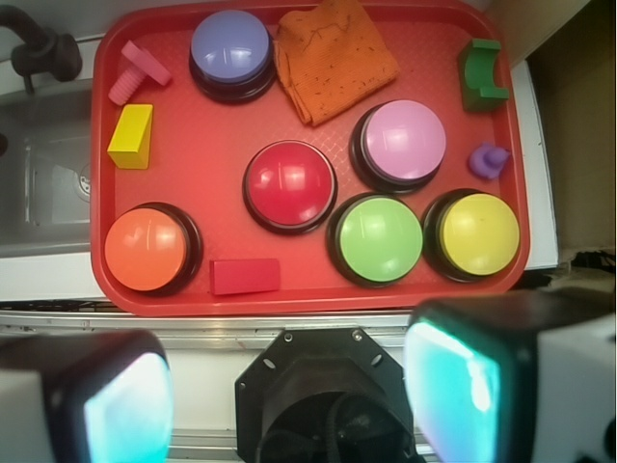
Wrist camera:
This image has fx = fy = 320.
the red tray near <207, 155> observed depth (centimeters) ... 30.5
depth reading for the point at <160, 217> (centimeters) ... 27.6
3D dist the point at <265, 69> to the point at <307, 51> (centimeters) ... 4.1
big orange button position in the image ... <147, 249>
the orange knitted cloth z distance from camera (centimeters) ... 28.3
